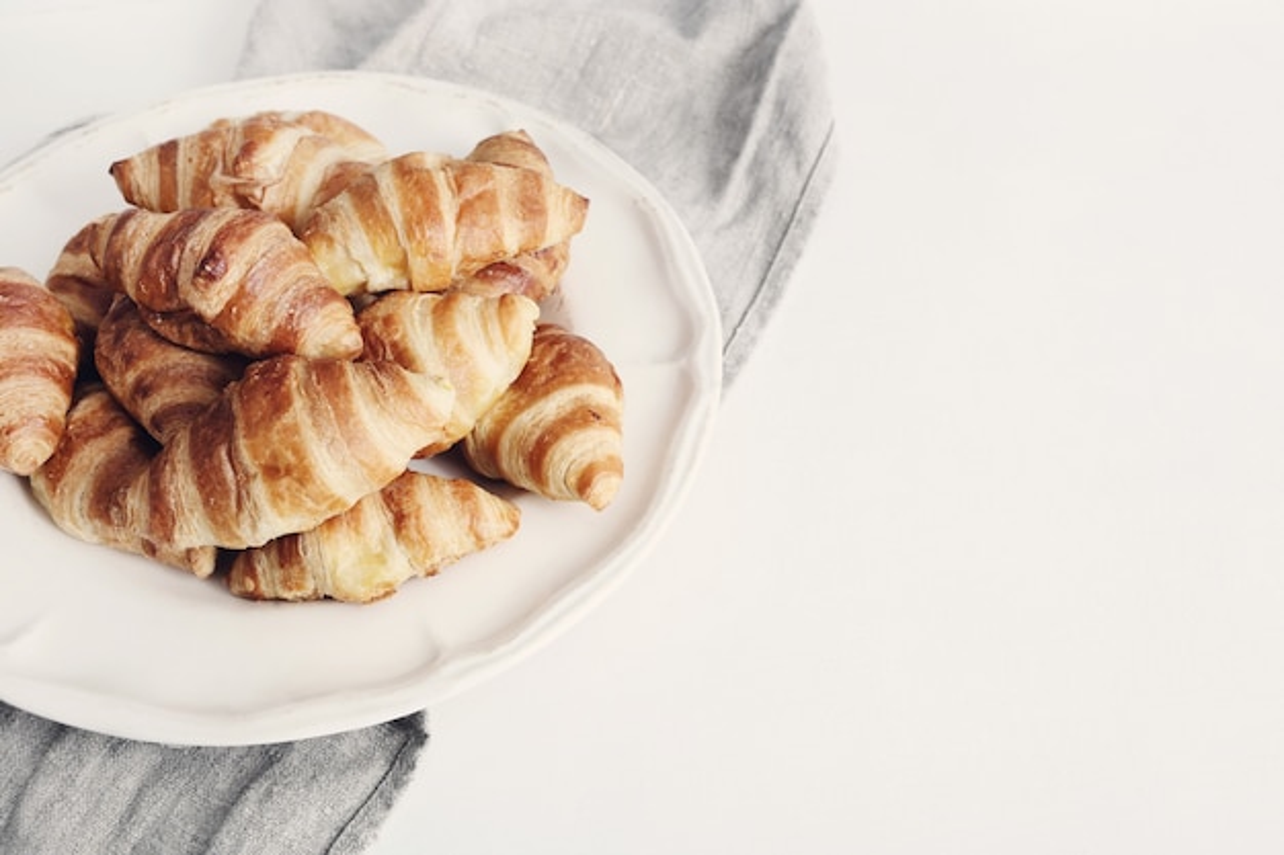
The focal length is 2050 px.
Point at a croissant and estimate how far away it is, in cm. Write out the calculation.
Pixel: (290, 452)
Opposite edges: (138, 509), (446, 386)
Apparent span = √((446 - 138)² + (509 - 386)²) = 332 px
True span ≈ 10.5 cm
Depth = focal length × true span / apparent span = 2050 × 10.5 / 332 = 64.8 cm
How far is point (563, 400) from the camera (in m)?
0.69
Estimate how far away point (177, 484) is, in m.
0.65
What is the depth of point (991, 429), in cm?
81.5
